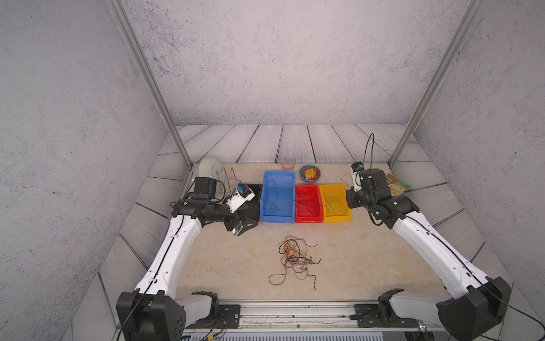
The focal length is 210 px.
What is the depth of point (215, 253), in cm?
89.6
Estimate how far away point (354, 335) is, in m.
0.709
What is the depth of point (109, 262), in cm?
68.4
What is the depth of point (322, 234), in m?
0.951
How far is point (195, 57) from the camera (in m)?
0.848
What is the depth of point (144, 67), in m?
0.844
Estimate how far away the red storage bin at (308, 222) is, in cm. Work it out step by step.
Opposite edges: (295, 223), (322, 222)
Real size ≈ 12.5 cm
Size in the image = √((322 − 295)² + (223 − 222)²) = 27 px
Distance from the camera = focal length × real size ÷ size in the image = 210 × 12.5 ÷ 27 = 97.2 cm
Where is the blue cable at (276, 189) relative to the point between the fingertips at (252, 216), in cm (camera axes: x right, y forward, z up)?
7.8, 35.6, 7.9
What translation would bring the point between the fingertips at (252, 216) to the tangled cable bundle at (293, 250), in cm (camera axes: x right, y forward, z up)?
15.1, 12.9, -16.1
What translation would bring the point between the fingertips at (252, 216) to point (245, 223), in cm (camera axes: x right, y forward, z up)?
-1.1, -9.8, -0.4
